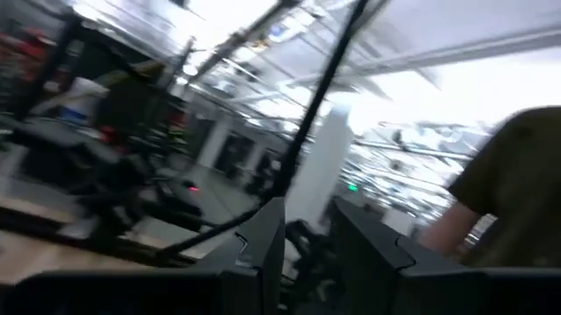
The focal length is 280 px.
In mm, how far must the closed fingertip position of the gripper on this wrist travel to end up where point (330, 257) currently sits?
875

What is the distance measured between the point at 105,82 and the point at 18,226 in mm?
957

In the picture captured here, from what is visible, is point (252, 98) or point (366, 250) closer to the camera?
point (366, 250)

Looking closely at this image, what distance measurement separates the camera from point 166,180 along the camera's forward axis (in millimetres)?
1270

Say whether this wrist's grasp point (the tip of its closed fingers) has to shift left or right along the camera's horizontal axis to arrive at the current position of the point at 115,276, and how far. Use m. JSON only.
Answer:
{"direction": "left", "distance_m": 0.031}

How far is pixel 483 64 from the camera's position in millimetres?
2996

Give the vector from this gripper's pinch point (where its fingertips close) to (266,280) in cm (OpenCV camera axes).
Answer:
(-1.4, 0.8, -4.5)

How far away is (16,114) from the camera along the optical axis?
105.4 cm

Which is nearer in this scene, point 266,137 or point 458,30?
point 458,30

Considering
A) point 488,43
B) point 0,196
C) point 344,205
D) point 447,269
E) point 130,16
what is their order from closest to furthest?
point 447,269 → point 344,205 → point 0,196 → point 488,43 → point 130,16

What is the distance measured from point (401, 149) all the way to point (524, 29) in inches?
95.57

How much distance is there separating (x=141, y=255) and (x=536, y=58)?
3.60 meters

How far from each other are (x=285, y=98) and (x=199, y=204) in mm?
4213

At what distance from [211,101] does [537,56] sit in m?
4.37

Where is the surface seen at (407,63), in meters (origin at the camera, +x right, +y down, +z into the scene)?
(1.549, -1.217, 3.521)

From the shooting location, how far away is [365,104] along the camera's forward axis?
15.123ft

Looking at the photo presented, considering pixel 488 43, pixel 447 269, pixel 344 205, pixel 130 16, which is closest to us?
pixel 447 269

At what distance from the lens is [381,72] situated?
386.3cm

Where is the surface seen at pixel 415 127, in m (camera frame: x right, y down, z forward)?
(2.107, -0.535, 4.511)

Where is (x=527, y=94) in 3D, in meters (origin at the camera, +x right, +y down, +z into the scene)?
(2.677, -0.733, 3.076)

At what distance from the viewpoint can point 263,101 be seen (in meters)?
5.25

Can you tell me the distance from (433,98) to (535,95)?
3.449 ft

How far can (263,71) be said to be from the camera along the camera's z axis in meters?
5.02

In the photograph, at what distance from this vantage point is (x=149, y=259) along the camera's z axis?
0.75 m

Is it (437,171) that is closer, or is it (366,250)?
(366,250)

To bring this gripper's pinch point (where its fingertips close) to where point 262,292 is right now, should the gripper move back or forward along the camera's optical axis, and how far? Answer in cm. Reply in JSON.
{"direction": "back", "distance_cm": 5.1}

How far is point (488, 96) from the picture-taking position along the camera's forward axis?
3369mm
